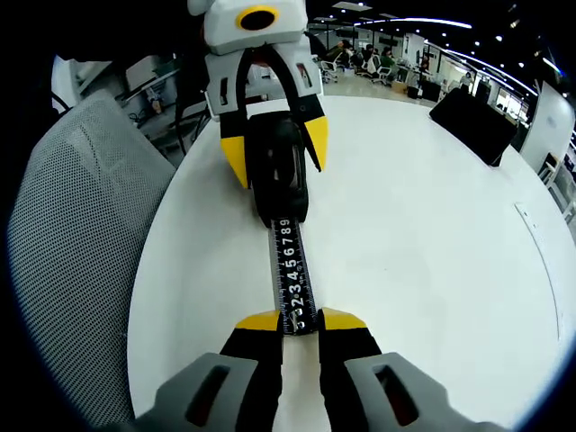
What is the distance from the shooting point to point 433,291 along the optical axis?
122mm

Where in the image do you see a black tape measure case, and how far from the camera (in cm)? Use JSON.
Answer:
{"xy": [276, 166], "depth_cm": 13.3}

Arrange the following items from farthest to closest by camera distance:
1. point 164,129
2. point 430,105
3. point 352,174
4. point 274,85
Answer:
1. point 430,105
2. point 164,129
3. point 274,85
4. point 352,174

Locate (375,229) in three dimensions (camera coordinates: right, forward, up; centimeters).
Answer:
(7.4, 16.5, -0.8)

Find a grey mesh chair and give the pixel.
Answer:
(81, 234)

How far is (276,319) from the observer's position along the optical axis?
3.52 inches

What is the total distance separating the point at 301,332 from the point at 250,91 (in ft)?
3.33

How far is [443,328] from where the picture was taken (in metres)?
0.10

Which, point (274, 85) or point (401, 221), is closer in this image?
point (401, 221)

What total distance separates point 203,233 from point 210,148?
7.15 inches

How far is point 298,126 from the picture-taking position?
136 mm

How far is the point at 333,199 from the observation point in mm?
192

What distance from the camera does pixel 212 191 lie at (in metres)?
0.21

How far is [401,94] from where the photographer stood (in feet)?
9.16

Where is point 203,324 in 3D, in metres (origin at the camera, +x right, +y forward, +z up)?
(-0.071, 0.120, -0.080)

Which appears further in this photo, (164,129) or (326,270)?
(164,129)

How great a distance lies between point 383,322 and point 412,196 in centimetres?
14.5

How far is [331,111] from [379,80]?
4393 millimetres

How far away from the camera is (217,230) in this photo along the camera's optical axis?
0.17 meters
